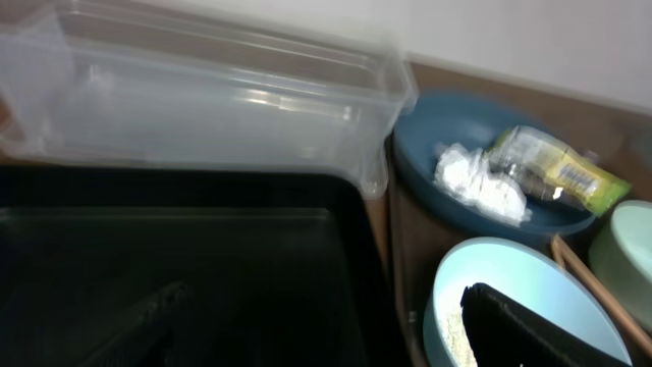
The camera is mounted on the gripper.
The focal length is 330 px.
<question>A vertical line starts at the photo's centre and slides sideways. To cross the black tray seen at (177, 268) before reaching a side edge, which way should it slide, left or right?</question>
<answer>left</answer>
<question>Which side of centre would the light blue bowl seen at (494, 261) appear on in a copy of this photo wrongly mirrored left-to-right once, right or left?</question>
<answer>left</answer>
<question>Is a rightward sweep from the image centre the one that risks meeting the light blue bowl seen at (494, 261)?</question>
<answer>yes</answer>
